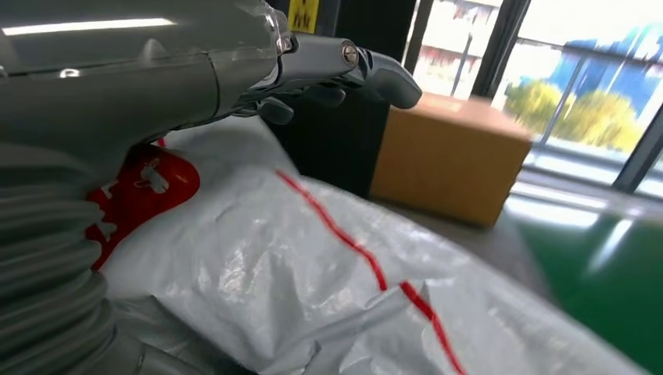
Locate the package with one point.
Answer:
(313, 289)

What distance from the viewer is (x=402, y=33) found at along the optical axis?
0.146 meters
